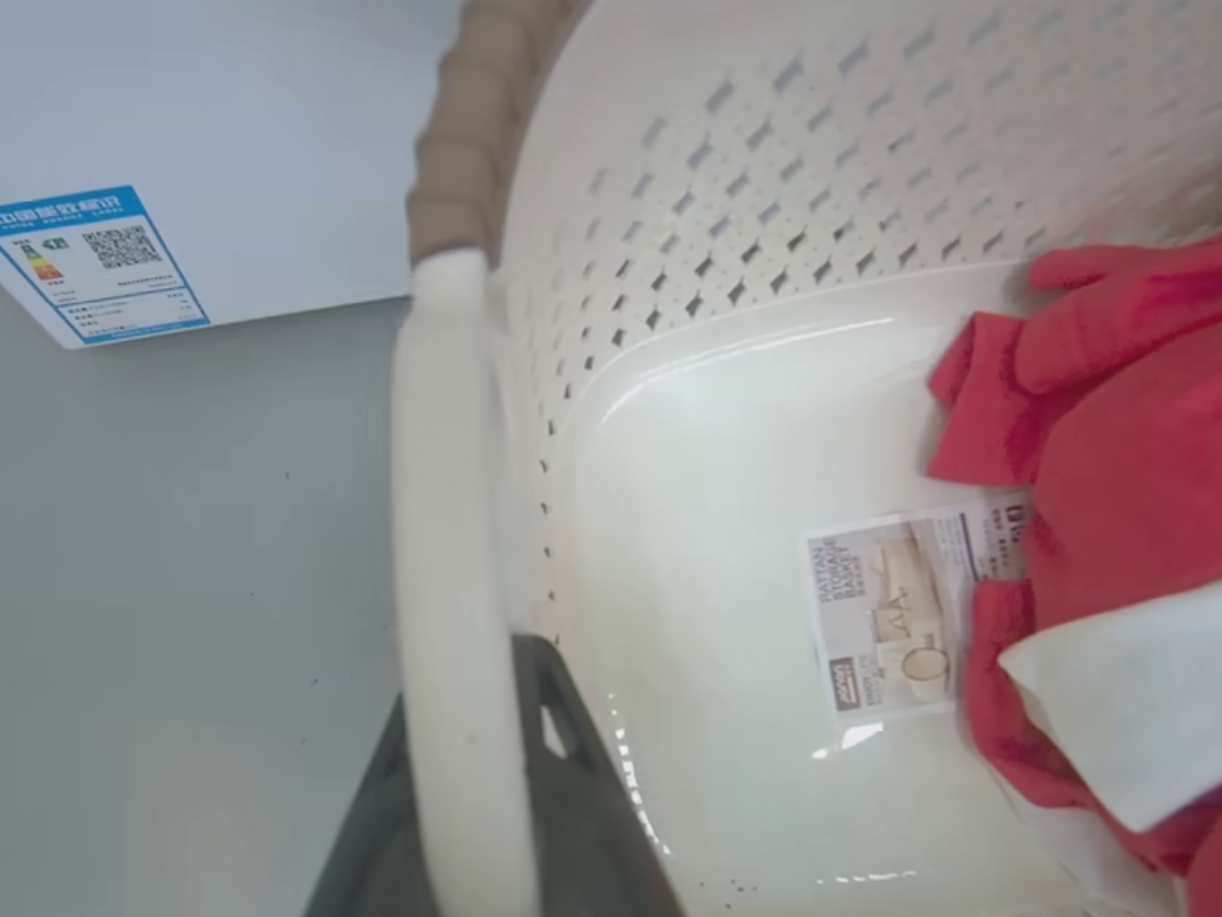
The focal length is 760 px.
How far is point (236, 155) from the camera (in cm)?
27.6
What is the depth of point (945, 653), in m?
0.240
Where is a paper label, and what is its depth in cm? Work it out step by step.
Location: (899, 564)
Endpoints: (911, 512), (950, 709)
Span in the image = sqrt((950 - 911)^2 + (709 - 512)^2) = 201 px
Real span: about 6.4 cm
Distance = focal length * real span / span in the image = 760 * 6.4 / 201 = 24.2 cm
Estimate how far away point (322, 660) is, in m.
0.356
